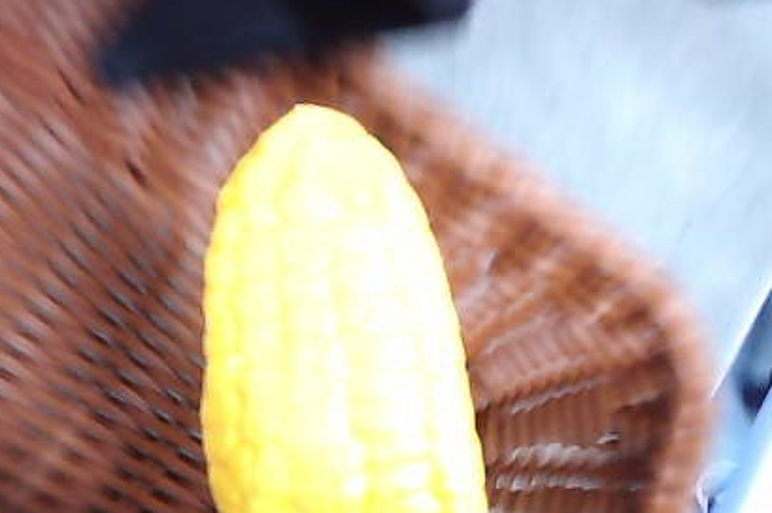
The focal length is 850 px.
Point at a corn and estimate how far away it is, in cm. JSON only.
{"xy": [340, 496], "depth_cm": 10.0}
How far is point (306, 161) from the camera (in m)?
0.11
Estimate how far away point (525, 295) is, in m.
0.24
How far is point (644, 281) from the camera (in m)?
0.22
